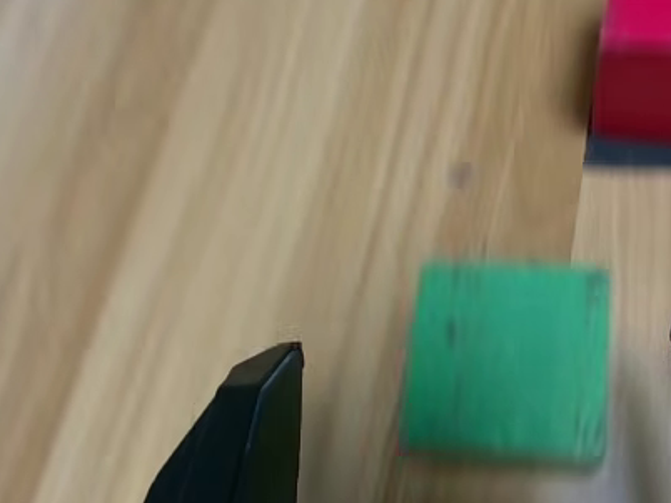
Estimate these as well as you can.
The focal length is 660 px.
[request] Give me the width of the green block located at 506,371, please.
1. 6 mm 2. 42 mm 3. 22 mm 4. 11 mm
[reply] 2. 42 mm
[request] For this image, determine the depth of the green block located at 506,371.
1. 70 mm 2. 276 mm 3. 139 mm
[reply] 3. 139 mm
